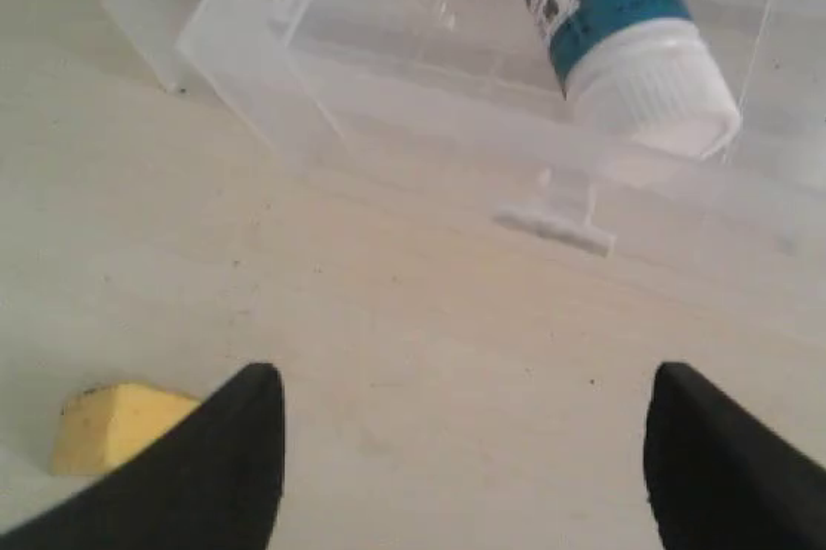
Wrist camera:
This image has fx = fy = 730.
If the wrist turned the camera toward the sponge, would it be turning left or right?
left
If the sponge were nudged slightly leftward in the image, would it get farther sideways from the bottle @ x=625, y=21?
yes
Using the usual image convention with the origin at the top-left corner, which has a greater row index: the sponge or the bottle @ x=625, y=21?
the sponge
